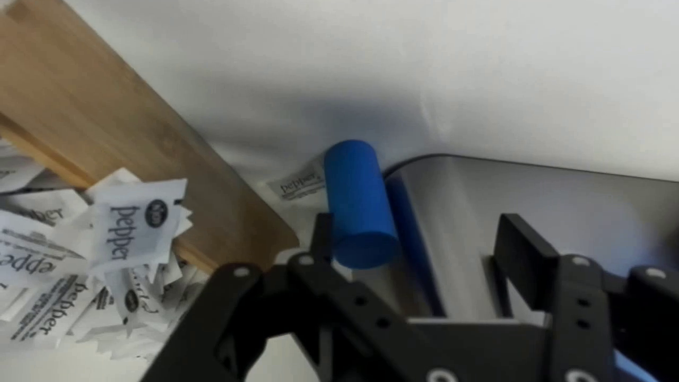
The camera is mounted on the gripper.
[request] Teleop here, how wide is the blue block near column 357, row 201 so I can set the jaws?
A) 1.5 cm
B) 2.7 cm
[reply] B)
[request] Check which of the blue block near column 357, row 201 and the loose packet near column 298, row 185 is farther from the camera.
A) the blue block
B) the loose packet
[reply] B)
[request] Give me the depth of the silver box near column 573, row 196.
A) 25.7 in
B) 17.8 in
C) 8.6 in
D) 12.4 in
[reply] C)
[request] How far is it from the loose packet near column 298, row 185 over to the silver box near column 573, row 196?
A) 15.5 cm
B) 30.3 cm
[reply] A)
